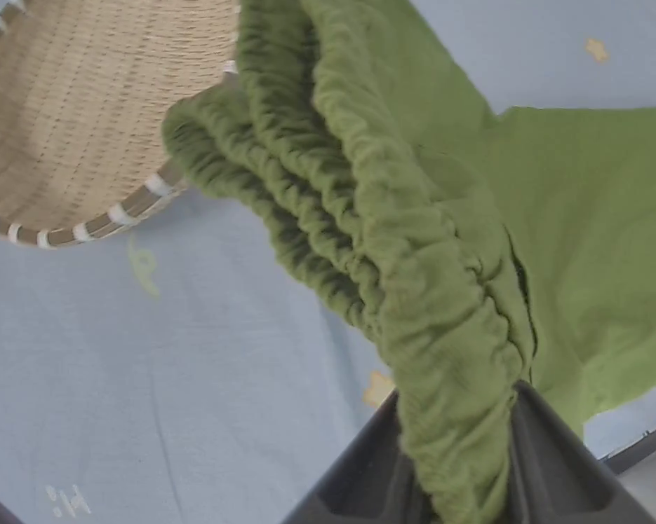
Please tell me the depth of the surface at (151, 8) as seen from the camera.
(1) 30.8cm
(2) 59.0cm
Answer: 1
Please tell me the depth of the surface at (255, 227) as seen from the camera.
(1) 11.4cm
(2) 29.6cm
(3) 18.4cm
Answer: 2
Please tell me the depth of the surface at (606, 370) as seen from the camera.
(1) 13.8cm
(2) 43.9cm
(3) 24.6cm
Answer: 3
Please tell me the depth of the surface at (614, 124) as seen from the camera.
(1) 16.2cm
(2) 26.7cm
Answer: 2
